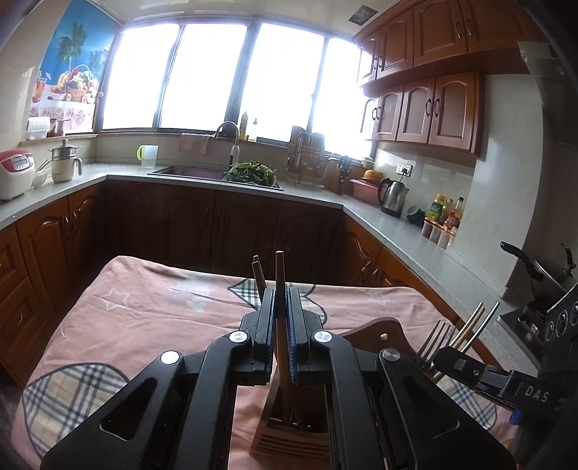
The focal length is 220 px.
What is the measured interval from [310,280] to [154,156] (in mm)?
1374

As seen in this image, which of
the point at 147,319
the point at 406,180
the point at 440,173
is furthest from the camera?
the point at 406,180

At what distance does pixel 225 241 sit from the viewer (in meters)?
1.26

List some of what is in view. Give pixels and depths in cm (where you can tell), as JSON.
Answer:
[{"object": "pink tablecloth", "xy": [151, 325], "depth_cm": 29.2}, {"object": "wooden utensil holder", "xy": [289, 439]}, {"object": "grey countertop", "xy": [397, 235], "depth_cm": 87.1}, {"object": "steel kettle", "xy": [393, 193], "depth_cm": 127.3}, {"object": "metal fork", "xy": [433, 344]}]

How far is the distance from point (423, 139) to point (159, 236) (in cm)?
157.5

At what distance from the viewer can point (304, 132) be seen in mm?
1428

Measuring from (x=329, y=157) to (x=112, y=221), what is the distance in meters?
1.53

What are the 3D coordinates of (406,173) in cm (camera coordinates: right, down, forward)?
(95.6, -47.5, 141.7)

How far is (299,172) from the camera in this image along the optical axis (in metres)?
1.51

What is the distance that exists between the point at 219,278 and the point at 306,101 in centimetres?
177.4

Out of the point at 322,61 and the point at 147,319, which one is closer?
the point at 147,319

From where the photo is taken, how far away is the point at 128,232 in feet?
3.78

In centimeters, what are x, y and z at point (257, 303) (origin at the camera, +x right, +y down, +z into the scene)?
(-3.9, 12.5, 40.7)

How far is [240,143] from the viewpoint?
1.55 meters

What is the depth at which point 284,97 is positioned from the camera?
1.63 meters

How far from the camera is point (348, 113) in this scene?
171.3 cm

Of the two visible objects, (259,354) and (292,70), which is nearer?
(259,354)

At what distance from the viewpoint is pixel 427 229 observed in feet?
3.15
